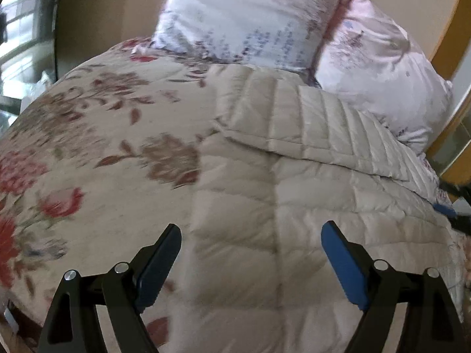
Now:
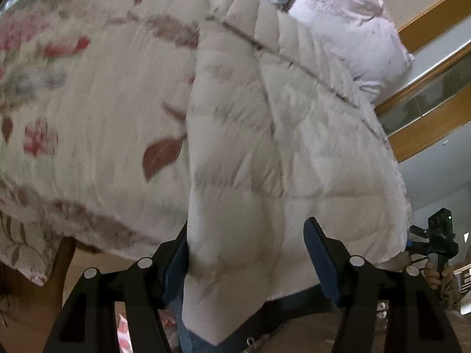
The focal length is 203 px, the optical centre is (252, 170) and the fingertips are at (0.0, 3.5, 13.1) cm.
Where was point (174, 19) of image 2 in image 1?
[176, 137]
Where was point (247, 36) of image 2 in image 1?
[258, 148]
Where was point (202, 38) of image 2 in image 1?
[202, 173]
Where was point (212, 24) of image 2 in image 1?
[216, 140]
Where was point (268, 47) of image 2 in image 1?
[287, 154]
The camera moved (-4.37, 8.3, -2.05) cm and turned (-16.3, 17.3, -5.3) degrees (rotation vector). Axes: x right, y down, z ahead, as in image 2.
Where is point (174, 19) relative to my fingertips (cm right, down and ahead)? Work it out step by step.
Same point in image 1: (176, 137)
Lens distortion: too large to triangulate
Depth by eye ≈ 18.4 cm
Right of the camera ≈ -9.5 cm
Down from the camera ≈ -18.5 cm
From the fingertips = (right, down, depth) − fingertips = (-9.5, -18.5, 18.4) − (0.0, 3.5, 13.1) = (-9.5, -22.0, 5.3) cm
Between the fingers? no
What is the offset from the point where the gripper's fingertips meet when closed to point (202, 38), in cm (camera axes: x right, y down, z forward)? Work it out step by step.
Same point in image 1: (202, 173)
Lens distortion: too large to triangulate
Depth by eye ≈ 17.2 cm
Right of the camera ≈ -5.1 cm
Down from the camera ≈ -13.5 cm
From the fingertips = (right, down, depth) − fingertips = (-5.1, -13.5, 17.2) − (0.0, 3.5, 13.1) = (-5.1, -17.0, 4.1) cm
Between the fingers? no
